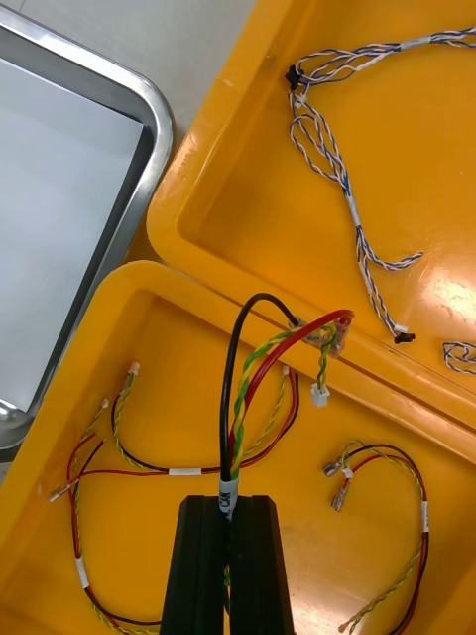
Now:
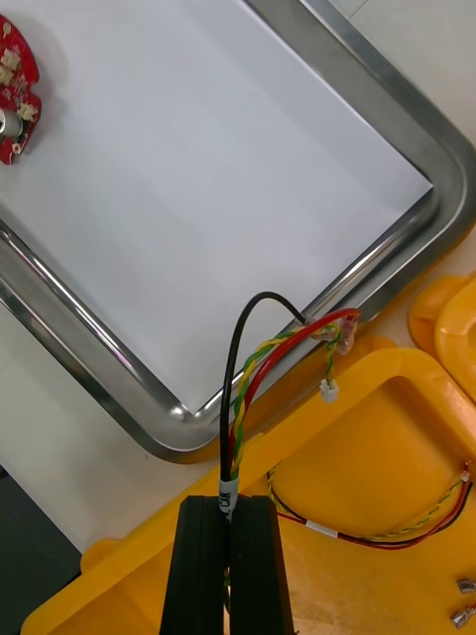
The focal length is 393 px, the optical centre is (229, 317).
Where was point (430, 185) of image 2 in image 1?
[141, 125]
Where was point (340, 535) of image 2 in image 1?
[204, 470]
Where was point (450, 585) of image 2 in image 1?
[318, 475]
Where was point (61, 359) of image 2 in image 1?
out of view
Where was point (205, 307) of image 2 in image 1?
out of view
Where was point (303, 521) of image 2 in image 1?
[165, 471]
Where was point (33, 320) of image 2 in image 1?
out of view
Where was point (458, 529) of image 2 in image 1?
[303, 421]
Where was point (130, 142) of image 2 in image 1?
out of view
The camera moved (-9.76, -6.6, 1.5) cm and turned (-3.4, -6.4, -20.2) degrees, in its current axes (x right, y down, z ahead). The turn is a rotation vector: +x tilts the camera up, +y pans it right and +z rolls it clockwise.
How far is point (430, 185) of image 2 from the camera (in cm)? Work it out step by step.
In image 1: (141, 125)
Lens distortion: small
Without the rotation = (141, 125) rotated by (3.4, 6.4, 20.2) degrees = (260, 86)
Disparity in x = 260 − 430 = -170 px
Pixels from centre = 260 − 229 = 31 px
Depth = (focal length × move right − pixels from centre × move ahead) ÷ disparity = (393 × (-9.76) − 31 × 1.5) ÷ (-170) = (-3835.68 − 46.5) ÷ (-170) = -3882.18 ÷ (-170) = 22.8 cm
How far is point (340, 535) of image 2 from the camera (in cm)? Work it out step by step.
In image 1: (204, 470)
Lens distortion: small
Without the rotation = (204, 470) rotated by (3.4, 6.4, 20.2) degrees = (201, 433)
Disparity in x = 201 − 340 = -139 px
Pixels from centre = 201 − 229 = -28 px
Depth = (focal length × move right − pixels from centre × move ahead) ÷ disparity = (393 × (-9.76) − (-28) × 1.5) ÷ (-139) = (-3835.68 − (-42)) ÷ (-139) = -3793.68 ÷ (-139) = 27.3 cm
